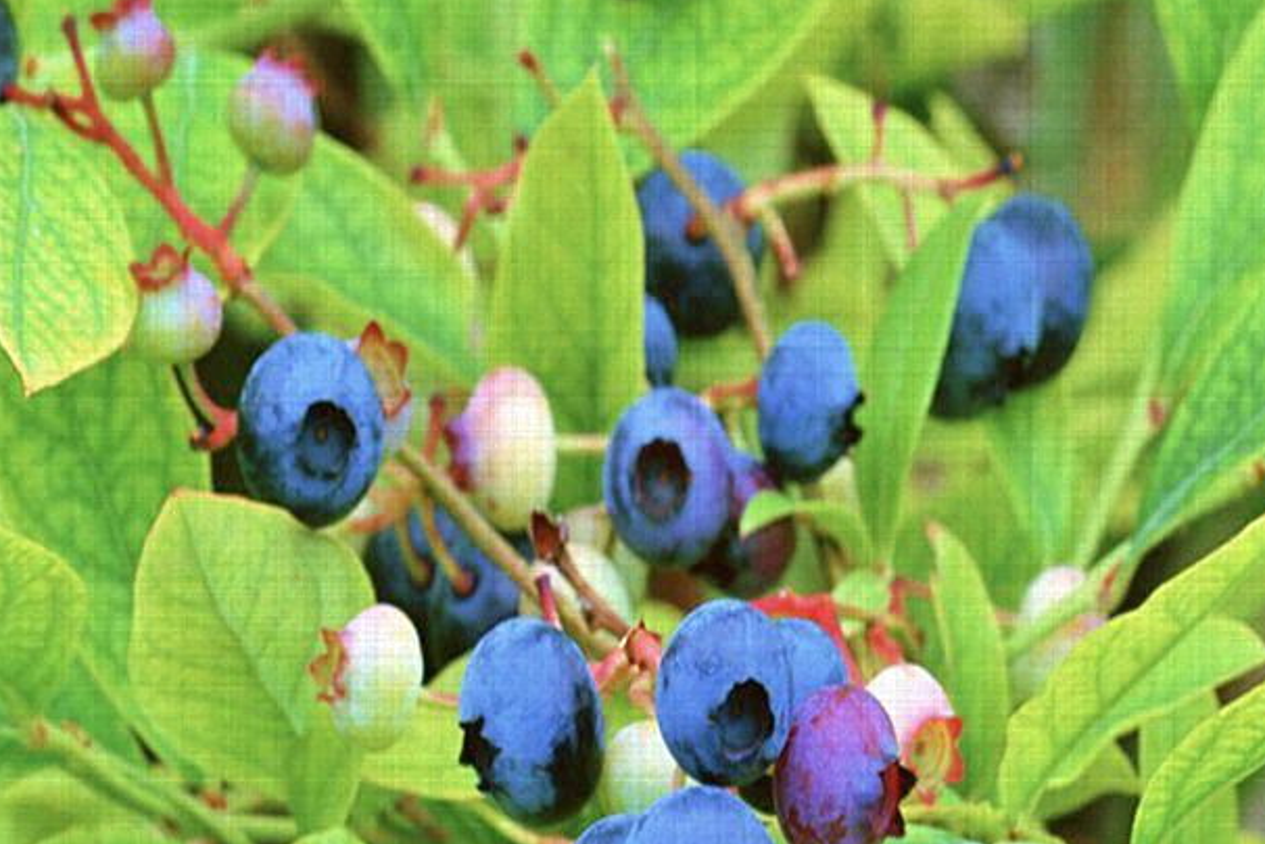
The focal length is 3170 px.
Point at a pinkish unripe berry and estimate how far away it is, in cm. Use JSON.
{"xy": [506, 448], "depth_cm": 22.9}
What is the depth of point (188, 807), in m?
0.235
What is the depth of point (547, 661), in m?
0.202
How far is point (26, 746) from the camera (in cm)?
23.9
